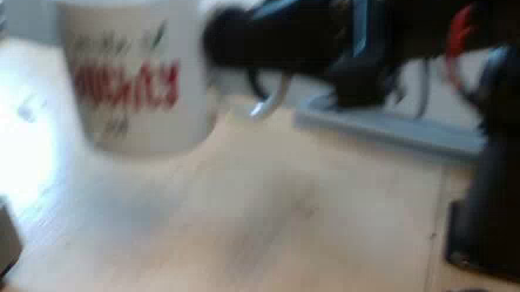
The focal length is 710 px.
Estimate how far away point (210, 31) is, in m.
0.35
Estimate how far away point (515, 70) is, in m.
0.38
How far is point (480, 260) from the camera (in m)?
0.47
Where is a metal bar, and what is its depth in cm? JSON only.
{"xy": [390, 128], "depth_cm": 61.2}
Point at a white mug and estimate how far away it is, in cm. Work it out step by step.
Pixel: (126, 32)
Endpoints: (65, 52), (201, 45)
Span in the image = sqrt((201 - 65)^2 + (52 - 45)^2) = 136 px
Physical span: about 6.7 cm
Depth = focal length * physical span / span in the image = 710 * 6.7 / 136 = 35.0 cm
